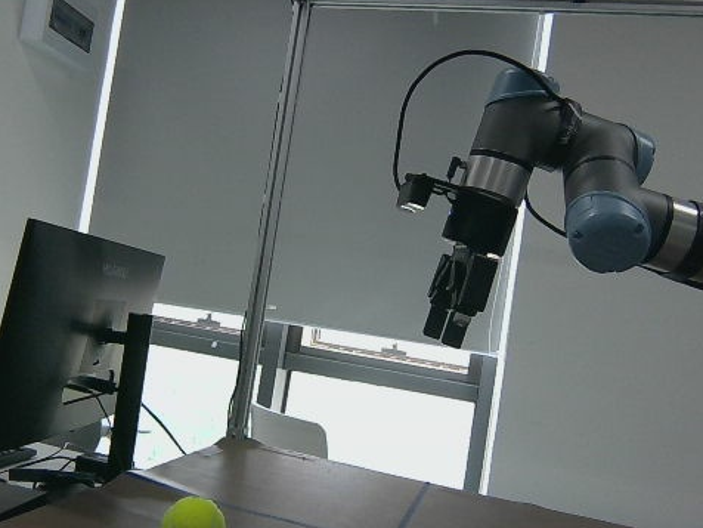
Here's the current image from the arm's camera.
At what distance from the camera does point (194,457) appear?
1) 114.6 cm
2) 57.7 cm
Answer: 1) 114.6 cm
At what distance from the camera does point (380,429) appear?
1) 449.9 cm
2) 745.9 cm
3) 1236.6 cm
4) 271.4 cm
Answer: 4) 271.4 cm
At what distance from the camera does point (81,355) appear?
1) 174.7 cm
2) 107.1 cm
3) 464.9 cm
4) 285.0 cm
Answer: 2) 107.1 cm
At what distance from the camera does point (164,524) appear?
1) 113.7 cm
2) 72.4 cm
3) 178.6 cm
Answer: 2) 72.4 cm
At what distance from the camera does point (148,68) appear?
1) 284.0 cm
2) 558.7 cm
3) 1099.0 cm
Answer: 1) 284.0 cm
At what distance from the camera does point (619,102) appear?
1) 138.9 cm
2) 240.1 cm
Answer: 2) 240.1 cm
